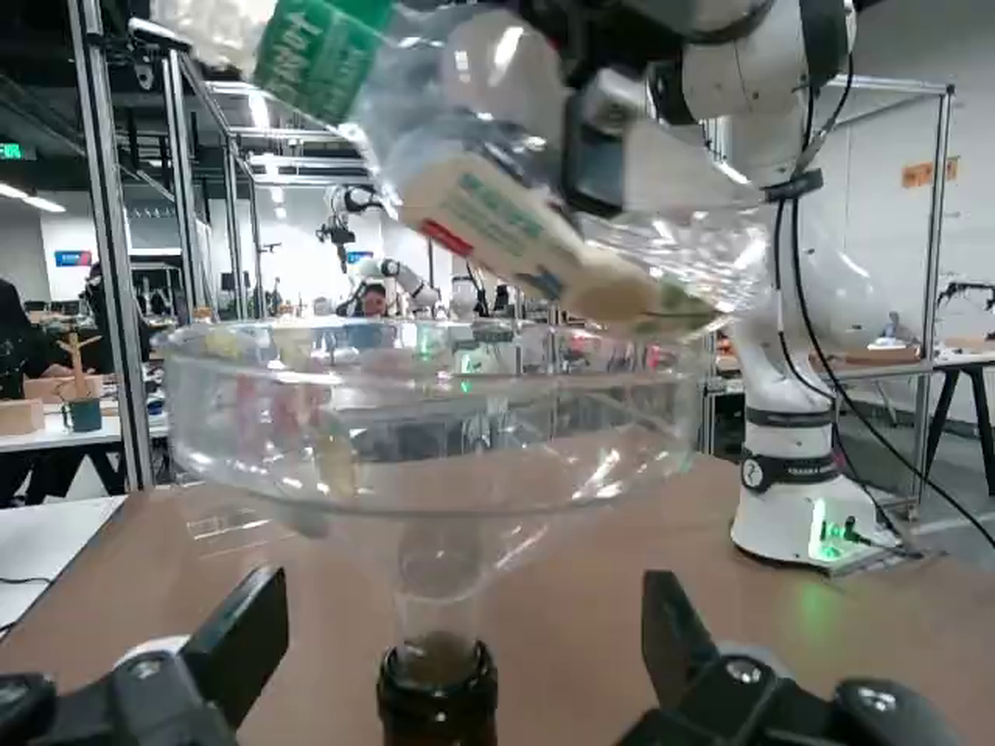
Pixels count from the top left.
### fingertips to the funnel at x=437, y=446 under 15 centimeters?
Yes

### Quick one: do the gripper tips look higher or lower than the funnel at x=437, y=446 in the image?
Lower

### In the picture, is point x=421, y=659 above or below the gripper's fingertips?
Below

